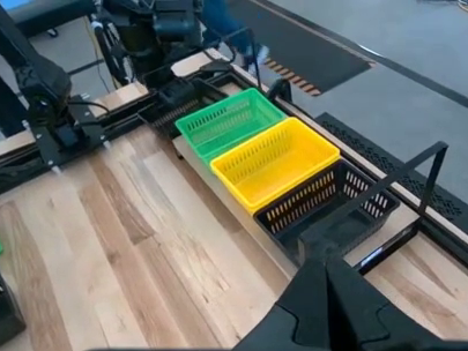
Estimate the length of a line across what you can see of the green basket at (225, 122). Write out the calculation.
Real span ≈ 15.3 cm
Edges: (189, 145), (265, 98)
Span in pixels = √((265 − 189)² + (145 − 98)²) = 89 px
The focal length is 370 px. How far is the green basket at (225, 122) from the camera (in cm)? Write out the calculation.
Depth = focal length × real span ÷ span in pixels = 370 × 15.3 ÷ 89 = 63.6 cm
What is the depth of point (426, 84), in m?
2.23
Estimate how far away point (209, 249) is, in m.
0.57
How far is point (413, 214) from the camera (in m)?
0.52
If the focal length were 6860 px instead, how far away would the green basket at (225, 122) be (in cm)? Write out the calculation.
Depth = focal length × real span ÷ span in pixels = 6860 × 15.3 ÷ 89 = 1179.3 cm
